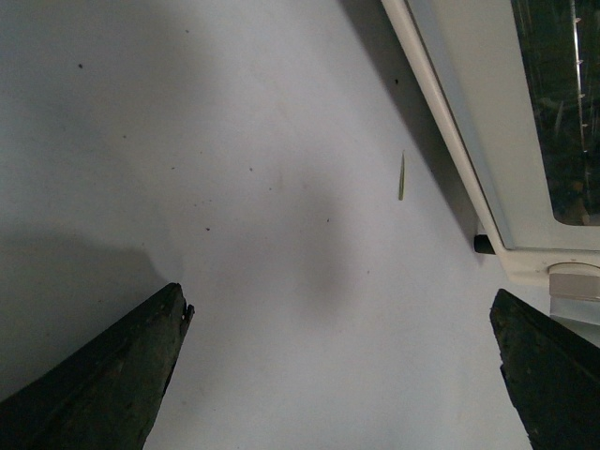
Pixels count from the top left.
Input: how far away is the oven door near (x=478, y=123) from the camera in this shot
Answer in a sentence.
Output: Measured from the camera, the oven door near (x=478, y=123) is 196 millimetres away.
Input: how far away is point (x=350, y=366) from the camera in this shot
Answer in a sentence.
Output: Measured from the camera, point (x=350, y=366) is 182 millimetres away.
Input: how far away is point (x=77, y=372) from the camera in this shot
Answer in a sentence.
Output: Measured from the camera, point (x=77, y=372) is 67 millimetres away.
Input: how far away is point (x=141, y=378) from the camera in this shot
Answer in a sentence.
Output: Measured from the camera, point (x=141, y=378) is 77 millimetres away.
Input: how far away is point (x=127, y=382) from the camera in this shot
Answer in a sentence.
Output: Measured from the camera, point (x=127, y=382) is 73 millimetres away.
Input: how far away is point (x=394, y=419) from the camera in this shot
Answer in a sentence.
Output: Measured from the camera, point (x=394, y=419) is 224 millimetres away.
